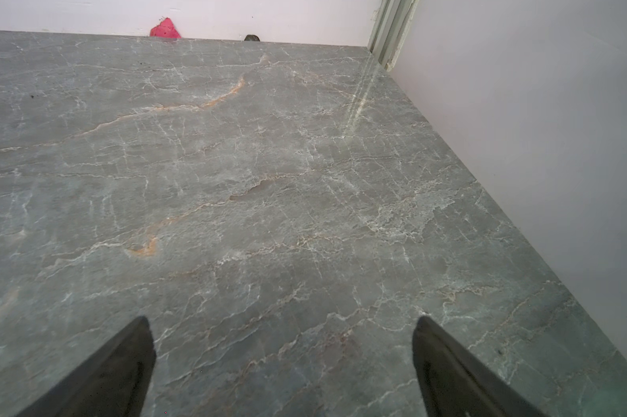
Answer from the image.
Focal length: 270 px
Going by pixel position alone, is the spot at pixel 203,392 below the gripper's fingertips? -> Yes.
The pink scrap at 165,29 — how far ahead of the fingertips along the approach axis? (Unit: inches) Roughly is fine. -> Something like 14 in.
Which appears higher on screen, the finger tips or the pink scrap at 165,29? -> In the image, the pink scrap at 165,29 appears higher than the finger tips.
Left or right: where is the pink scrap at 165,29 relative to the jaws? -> Left.
